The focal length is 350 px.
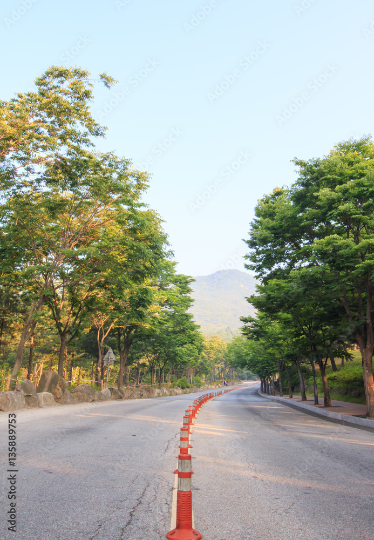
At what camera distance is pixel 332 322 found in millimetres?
19953

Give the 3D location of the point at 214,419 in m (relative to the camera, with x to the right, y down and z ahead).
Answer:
(1.21, 6.54, 15.52)

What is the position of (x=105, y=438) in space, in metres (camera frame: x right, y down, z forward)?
(-2.09, 4.31, 9.08)

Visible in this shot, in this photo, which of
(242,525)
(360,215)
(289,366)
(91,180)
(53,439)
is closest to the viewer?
(242,525)

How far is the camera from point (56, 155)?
680 inches

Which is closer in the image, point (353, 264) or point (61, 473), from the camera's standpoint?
point (61, 473)

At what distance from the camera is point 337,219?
15.9 meters

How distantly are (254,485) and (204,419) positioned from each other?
10.3 meters

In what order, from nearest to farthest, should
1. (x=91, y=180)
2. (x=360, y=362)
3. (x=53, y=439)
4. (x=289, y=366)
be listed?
(x=53, y=439) → (x=91, y=180) → (x=360, y=362) → (x=289, y=366)

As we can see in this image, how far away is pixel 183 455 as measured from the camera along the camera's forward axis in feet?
11.8

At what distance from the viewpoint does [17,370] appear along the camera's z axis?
1858 centimetres

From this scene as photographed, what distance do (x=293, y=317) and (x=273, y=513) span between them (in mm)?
17720

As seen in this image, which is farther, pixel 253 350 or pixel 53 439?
pixel 253 350

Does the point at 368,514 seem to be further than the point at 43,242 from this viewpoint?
No

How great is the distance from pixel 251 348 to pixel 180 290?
19273 mm

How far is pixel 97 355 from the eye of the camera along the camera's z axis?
1610 inches

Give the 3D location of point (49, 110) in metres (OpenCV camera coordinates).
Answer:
(-6.21, -7.18, 16.00)

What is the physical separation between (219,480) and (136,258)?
16.8m

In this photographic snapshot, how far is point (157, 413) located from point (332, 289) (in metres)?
9.81

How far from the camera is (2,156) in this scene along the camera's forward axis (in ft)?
51.5

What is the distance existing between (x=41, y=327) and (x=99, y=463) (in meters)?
38.3

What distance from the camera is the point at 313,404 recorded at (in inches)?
1008

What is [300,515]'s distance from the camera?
13.9ft
